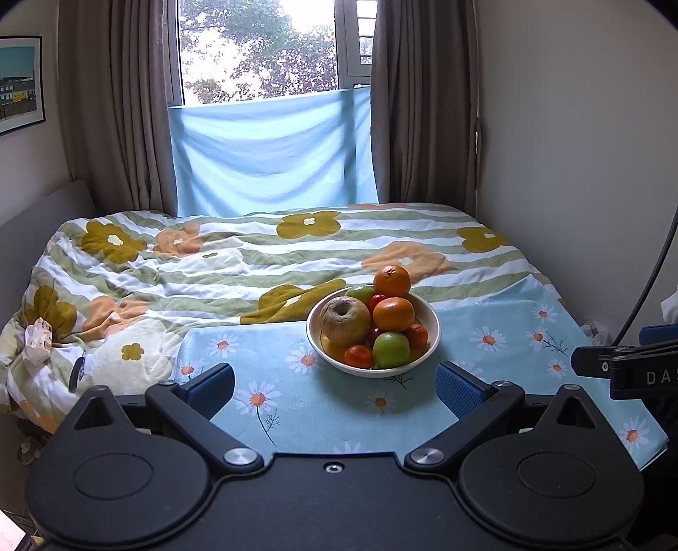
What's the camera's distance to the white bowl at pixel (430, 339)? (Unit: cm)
Looking through the camera, the white bowl at pixel (430, 339) is about 45 centimeters away.
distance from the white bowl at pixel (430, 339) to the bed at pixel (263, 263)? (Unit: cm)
Measured point to point, the white bowl at pixel (430, 339) and the bed at pixel (263, 263) are 77 centimeters apart.
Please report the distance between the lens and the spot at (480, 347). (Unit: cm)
The depth of the spot at (480, 347) is 45 centimeters.
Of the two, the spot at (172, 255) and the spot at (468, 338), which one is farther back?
Given the spot at (172, 255) and the spot at (468, 338), the farther one from the lens is the spot at (172, 255).
